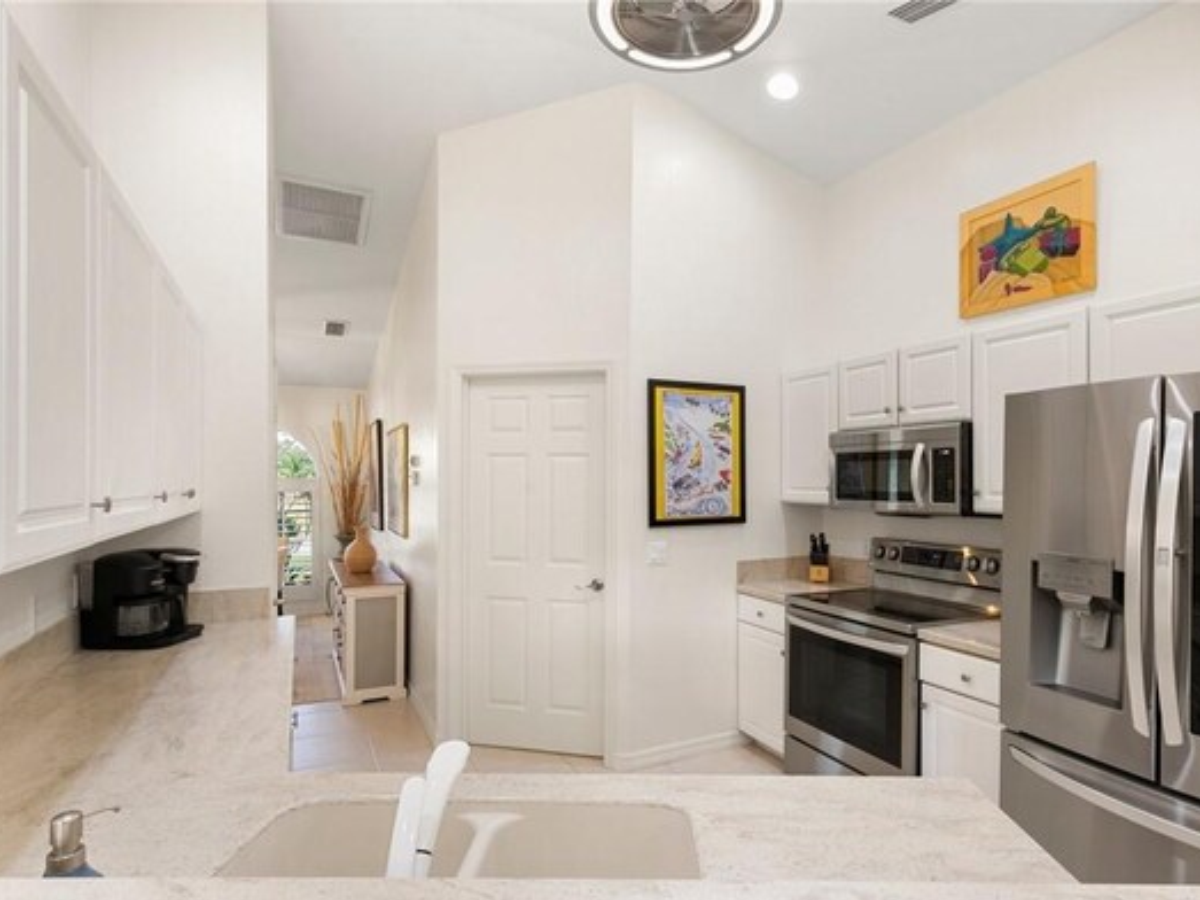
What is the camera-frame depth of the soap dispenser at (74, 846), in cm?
73.9
